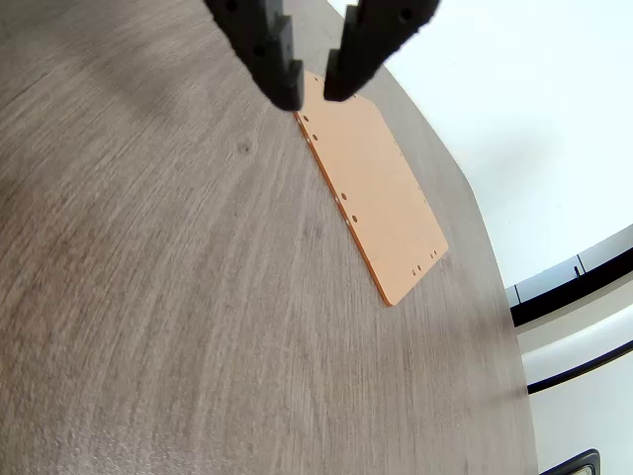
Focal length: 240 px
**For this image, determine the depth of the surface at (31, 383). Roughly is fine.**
around 0.07 m

